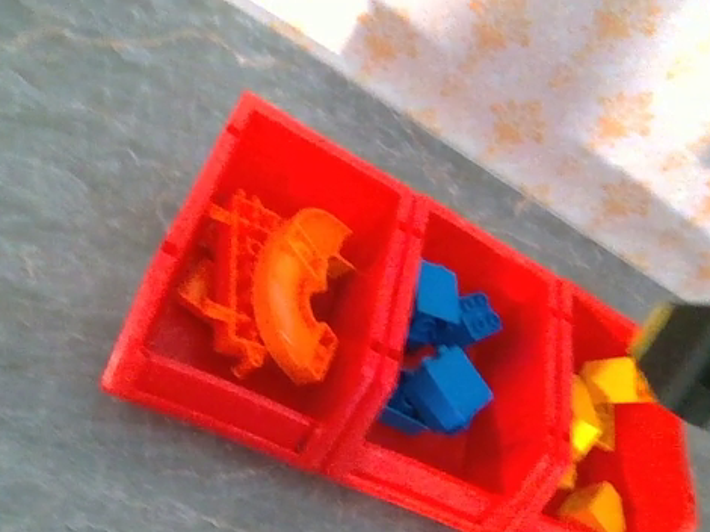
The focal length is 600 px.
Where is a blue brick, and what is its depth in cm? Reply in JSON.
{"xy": [446, 390], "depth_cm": 34.9}
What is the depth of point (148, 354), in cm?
28.4
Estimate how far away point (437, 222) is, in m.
0.38
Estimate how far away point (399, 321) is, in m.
0.32
